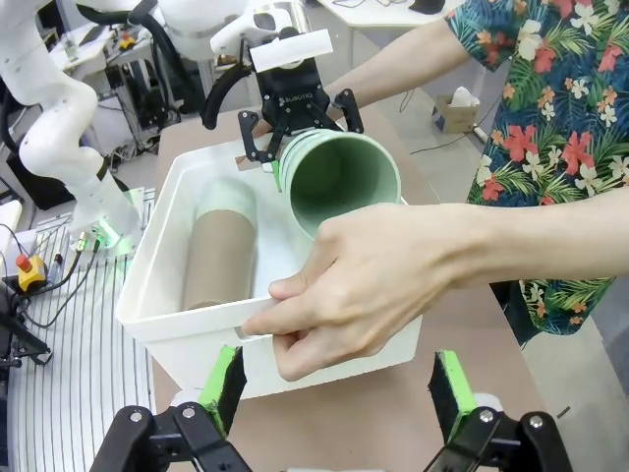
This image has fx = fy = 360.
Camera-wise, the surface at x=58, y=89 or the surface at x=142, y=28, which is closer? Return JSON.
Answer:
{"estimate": "surface at x=58, y=89"}
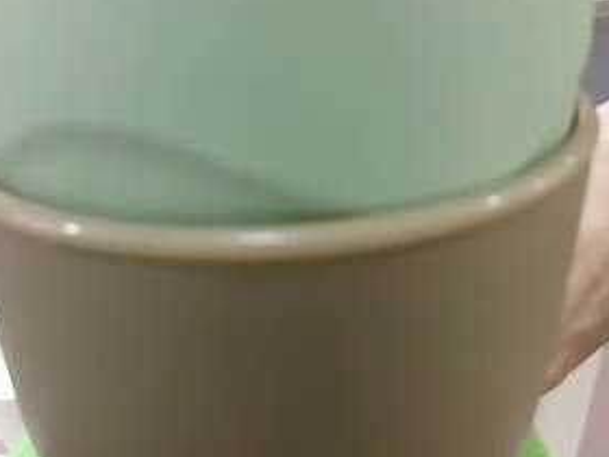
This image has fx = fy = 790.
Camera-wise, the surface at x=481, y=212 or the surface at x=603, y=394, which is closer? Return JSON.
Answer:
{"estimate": "surface at x=481, y=212"}
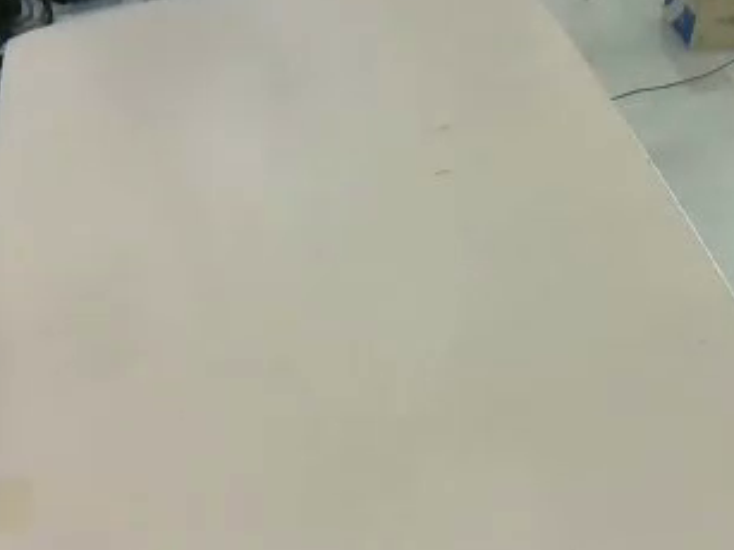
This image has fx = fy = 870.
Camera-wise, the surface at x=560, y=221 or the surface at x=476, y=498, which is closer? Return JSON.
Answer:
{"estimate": "surface at x=476, y=498"}
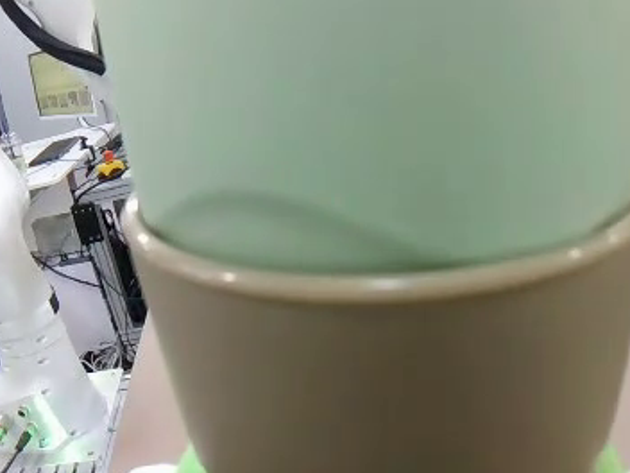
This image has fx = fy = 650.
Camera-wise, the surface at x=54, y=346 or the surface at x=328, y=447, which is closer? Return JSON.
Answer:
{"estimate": "surface at x=328, y=447"}
